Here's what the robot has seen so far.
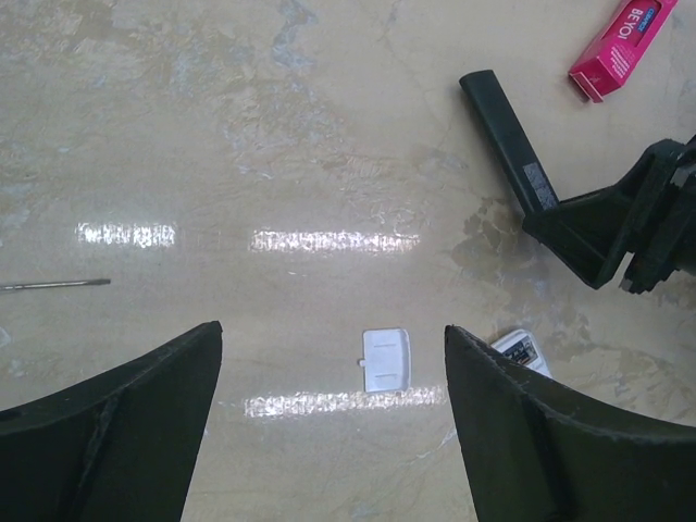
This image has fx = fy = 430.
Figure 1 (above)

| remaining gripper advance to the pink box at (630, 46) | 32 cm. |
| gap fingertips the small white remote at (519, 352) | 25 cm. |
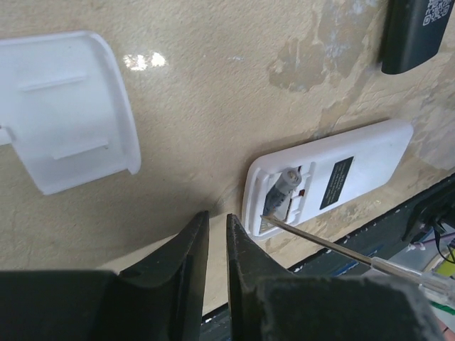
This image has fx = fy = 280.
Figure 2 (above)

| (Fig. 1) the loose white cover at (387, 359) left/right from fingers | 3 cm to the right. |
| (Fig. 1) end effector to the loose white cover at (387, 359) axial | 8 cm. |
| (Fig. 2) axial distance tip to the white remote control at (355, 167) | 4 cm. |
